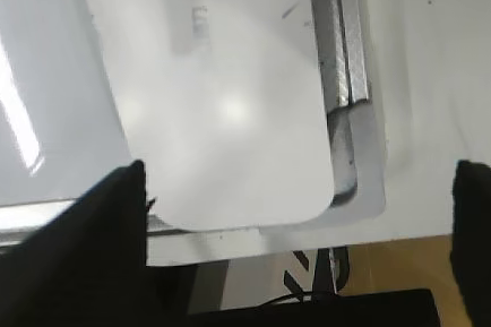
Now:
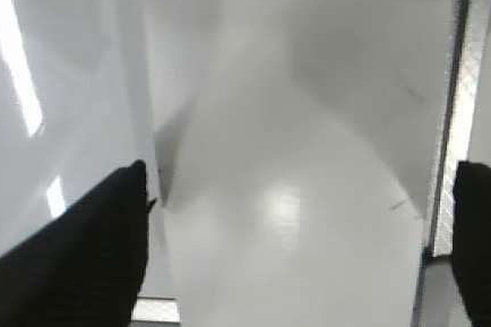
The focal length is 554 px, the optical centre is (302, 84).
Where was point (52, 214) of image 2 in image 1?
[27, 134]
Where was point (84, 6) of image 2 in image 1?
out of view
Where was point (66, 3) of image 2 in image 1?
out of view
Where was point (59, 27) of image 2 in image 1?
out of view
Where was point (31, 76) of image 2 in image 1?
out of view
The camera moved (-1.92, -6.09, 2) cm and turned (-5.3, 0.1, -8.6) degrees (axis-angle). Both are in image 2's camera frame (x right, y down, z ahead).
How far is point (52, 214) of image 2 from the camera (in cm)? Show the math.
Match in image 1: (27, 134)
Lens distortion: small
Without the rotation = (27, 134) rotated by (5.3, -0.1, 8.6) degrees = (25, 41)
Shift in y = 41 - 214 = -173 px
Pixels from centre = 41 - 84 = -43 px
Depth = (focal length * move down - pixels from centre * move ahead) / shift = (554 * (-6.09) - (-43) * 2) / (-173) = (-3373.86 - (-86)) / (-173) = -3287.86 / (-173) = 19.0 cm
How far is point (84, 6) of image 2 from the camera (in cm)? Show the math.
Match in image 1: out of view, so can't triangulate
Depth: about 15.3 cm
